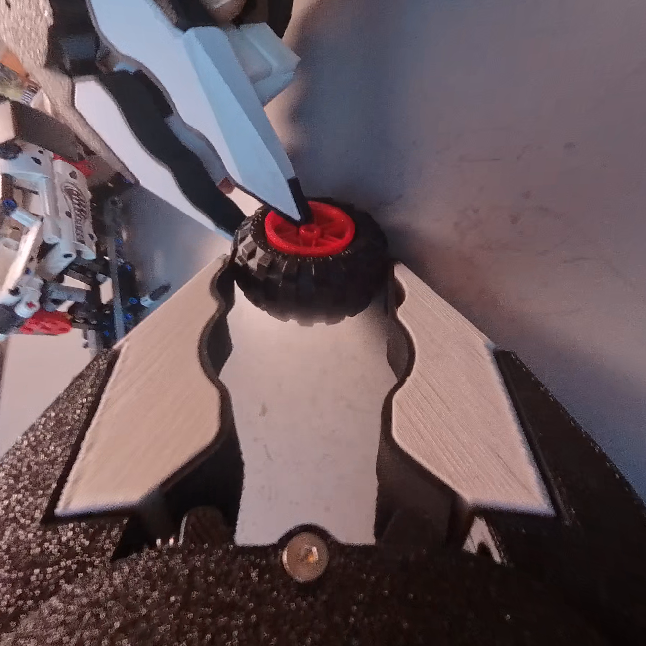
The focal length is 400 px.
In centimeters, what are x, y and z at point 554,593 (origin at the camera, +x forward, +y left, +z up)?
(5.4, -3.0, -3.5)

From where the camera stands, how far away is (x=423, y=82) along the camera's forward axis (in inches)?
6.41

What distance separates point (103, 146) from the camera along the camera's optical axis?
16.6 centimetres

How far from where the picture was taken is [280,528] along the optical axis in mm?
163

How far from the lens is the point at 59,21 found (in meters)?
0.14

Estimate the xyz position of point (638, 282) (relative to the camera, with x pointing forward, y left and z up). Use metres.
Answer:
(0.110, -0.087, 0.012)

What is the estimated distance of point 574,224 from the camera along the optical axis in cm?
12.2

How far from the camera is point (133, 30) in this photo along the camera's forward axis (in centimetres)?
11.9

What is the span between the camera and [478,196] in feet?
0.46

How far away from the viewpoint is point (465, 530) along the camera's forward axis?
0.07m

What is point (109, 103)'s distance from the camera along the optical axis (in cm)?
14.6
